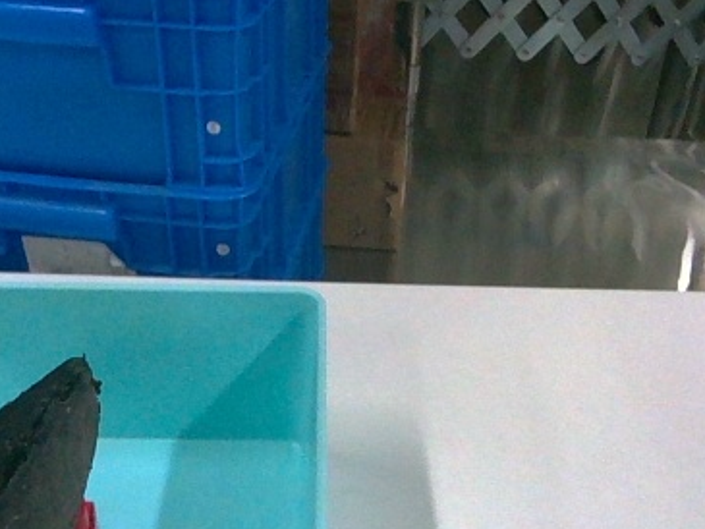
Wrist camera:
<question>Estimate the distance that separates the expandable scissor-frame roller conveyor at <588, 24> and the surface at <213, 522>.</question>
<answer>131.5 centimeters</answer>
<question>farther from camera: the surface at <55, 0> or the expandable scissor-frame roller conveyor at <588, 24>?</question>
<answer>It's the expandable scissor-frame roller conveyor at <588, 24>.</answer>
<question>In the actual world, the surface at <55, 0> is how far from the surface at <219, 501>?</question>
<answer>About 35.7 centimeters, straight-line.</answer>
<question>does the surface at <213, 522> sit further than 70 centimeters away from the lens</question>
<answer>no</answer>
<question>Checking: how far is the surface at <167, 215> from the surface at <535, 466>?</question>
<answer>My estimate is 33.5 centimeters.</answer>
